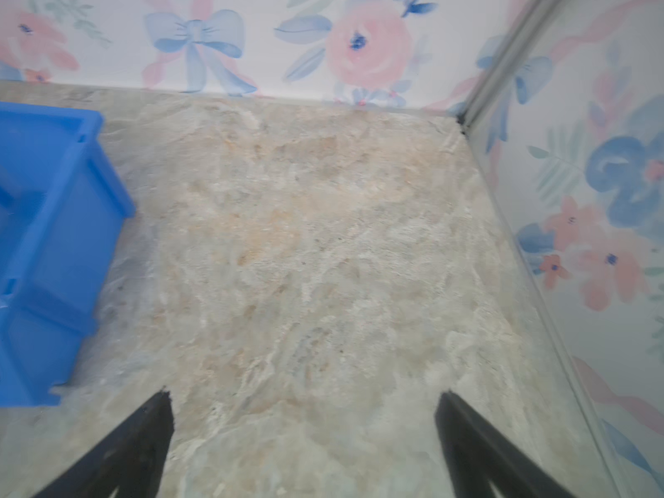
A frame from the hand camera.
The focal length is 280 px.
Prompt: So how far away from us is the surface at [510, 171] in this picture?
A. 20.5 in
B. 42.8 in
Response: A

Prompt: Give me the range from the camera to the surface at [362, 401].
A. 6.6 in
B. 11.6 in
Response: B

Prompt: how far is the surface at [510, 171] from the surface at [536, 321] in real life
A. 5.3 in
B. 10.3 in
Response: B

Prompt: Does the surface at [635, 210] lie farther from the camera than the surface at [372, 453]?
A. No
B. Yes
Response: B

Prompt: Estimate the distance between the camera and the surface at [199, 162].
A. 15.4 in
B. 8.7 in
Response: A

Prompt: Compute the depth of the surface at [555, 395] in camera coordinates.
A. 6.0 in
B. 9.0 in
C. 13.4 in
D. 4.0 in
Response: C

